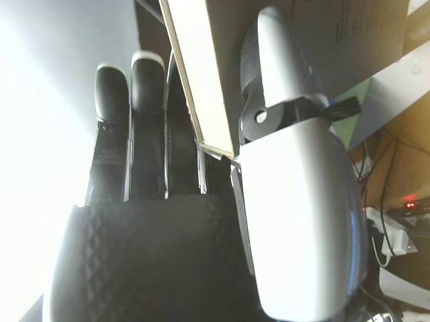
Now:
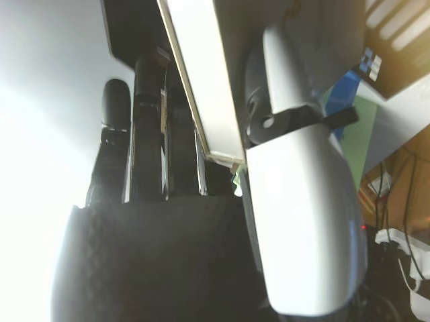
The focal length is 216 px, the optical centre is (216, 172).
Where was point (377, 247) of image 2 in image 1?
hidden
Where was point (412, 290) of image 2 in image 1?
[381, 266]
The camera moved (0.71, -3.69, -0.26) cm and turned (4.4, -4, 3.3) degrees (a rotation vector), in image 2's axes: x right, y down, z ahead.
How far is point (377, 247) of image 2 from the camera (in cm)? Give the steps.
Same point in image 1: hidden, so can't triangulate
Depth ≈ 62.0 cm
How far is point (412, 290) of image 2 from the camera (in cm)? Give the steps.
Same point in image 1: (381, 266)
Lens distortion: too large to triangulate
Depth ≈ 54.7 cm
